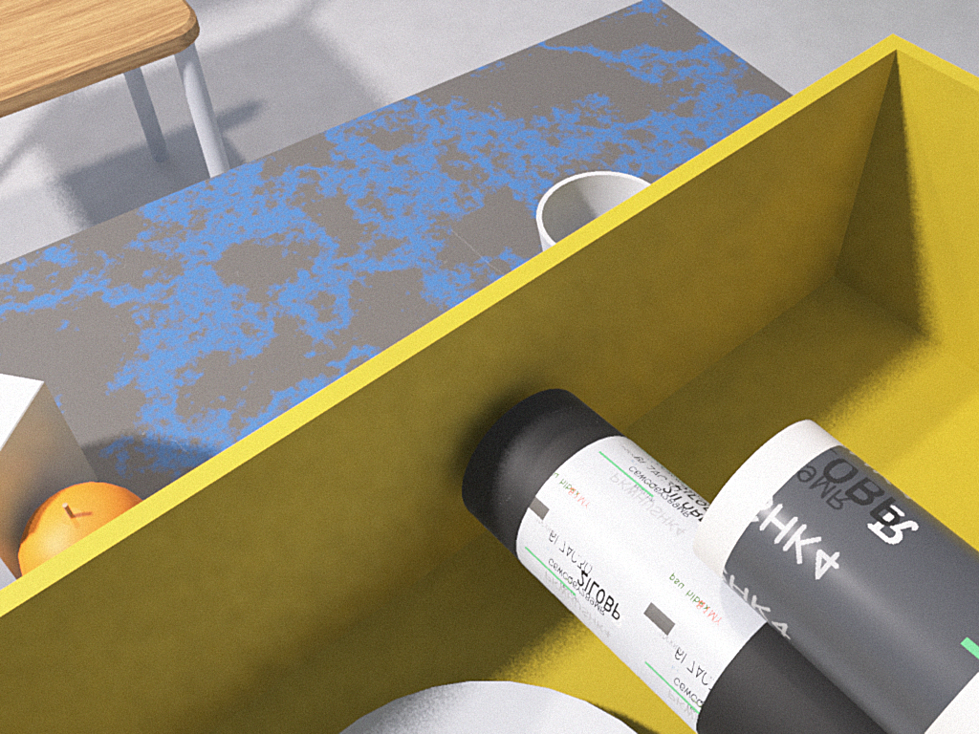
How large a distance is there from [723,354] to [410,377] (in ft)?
0.87

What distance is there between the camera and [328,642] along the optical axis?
0.56 meters

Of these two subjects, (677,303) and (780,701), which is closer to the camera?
(780,701)

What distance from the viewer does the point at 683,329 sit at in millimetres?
609

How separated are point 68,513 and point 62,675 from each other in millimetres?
123

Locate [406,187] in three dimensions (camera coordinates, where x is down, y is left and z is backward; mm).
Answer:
(-125, 58, -781)

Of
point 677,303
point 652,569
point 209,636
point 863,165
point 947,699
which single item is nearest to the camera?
point 947,699

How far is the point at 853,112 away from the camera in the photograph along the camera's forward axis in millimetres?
588

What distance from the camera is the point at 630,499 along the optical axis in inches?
18.58

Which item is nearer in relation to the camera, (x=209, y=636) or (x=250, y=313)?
(x=209, y=636)

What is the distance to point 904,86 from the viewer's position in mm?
586

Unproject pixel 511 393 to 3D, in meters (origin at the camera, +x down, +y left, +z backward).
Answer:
(0.012, -0.010, -0.527)

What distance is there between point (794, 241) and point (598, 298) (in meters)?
0.17

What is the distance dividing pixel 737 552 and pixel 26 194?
67.80 inches

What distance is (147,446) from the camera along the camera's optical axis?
0.65 meters

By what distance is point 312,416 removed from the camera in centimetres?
43.9

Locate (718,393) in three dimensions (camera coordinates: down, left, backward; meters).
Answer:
(0.015, -0.133, -0.649)

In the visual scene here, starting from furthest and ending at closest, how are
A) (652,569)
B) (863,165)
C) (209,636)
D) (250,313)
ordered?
(250,313)
(863,165)
(209,636)
(652,569)

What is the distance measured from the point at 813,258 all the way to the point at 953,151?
0.357 ft

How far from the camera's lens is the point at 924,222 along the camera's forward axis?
624 mm

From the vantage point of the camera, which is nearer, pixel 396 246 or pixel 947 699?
pixel 947 699

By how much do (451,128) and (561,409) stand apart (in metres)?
0.37

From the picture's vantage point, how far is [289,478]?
0.45 meters
